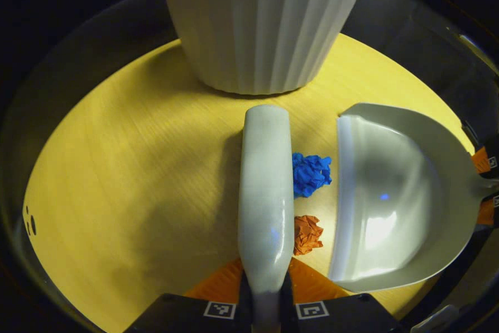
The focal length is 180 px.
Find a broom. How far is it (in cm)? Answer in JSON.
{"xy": [265, 190], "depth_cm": 10.5}
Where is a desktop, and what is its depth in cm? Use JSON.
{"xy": [139, 185], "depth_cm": 14.7}
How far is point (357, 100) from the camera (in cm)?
18.3
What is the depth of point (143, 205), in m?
0.144
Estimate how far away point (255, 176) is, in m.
0.108
